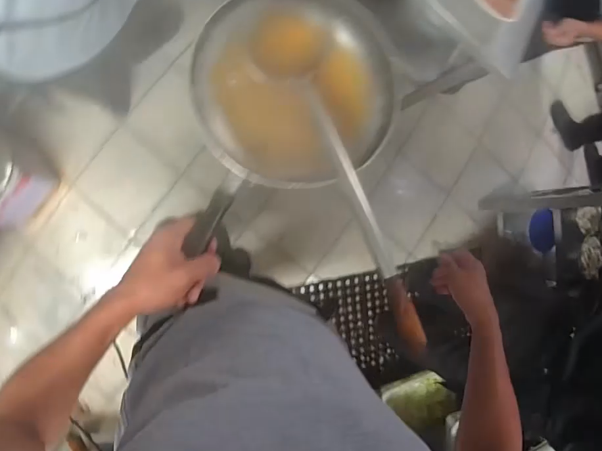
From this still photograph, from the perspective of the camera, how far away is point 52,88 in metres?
1.147

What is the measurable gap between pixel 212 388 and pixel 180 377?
66 mm

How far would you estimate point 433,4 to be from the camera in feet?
2.367

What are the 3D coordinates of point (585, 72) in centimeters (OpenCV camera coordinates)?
(164.3, -78.6, 176.2)

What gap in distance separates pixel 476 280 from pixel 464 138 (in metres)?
1.172

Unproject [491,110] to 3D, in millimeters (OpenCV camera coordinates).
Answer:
(860, -487, 1615)

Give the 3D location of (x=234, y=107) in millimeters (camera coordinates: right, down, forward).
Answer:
(-91, -160, 532)

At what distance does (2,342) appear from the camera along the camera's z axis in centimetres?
136.0

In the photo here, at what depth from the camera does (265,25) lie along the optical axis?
534mm

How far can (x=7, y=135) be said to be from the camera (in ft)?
3.463

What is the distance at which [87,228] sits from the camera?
1.402 meters

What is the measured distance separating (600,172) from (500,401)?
2175mm

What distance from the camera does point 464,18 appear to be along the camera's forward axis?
27.38 inches

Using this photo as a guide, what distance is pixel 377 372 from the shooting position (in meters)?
1.628

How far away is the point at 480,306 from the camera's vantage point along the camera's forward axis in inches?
22.03

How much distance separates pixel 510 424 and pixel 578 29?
0.853 meters

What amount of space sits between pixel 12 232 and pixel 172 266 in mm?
1272
